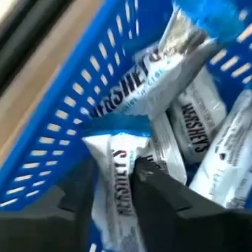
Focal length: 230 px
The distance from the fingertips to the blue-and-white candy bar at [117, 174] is 0.5 inches.
